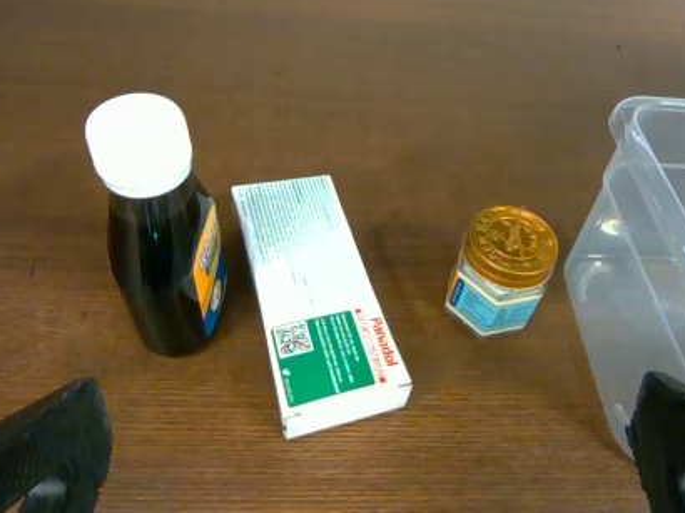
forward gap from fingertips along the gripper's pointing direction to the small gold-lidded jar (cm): 12.9
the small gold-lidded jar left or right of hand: right
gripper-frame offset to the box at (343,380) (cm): 1.1 to the left, 7.6 down, 8.7 forward
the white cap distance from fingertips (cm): 12.3
